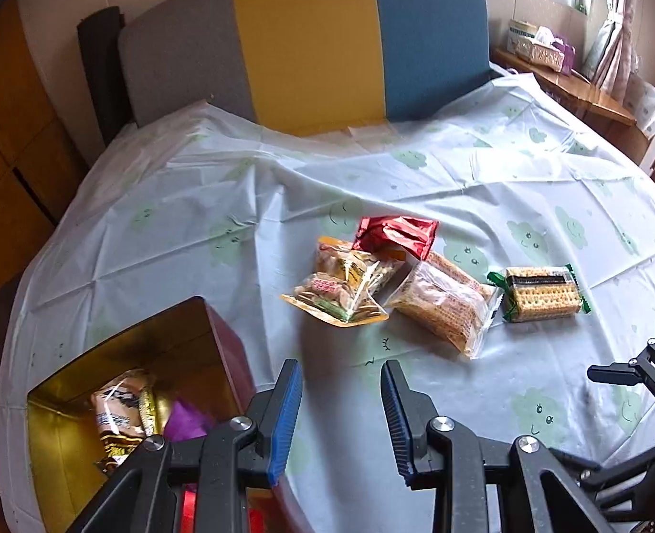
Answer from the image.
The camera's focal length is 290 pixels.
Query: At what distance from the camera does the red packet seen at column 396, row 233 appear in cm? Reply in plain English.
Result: Looks like 24.8cm.
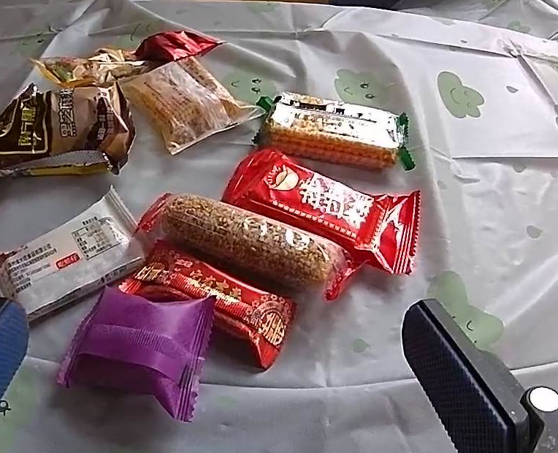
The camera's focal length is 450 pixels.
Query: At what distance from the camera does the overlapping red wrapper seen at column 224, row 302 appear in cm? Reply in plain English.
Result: Looks like 19.8cm.
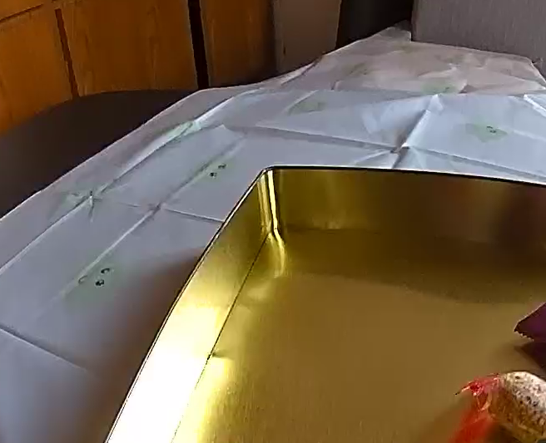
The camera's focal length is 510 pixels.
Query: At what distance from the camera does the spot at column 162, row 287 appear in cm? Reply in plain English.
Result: Looks like 33.6cm.
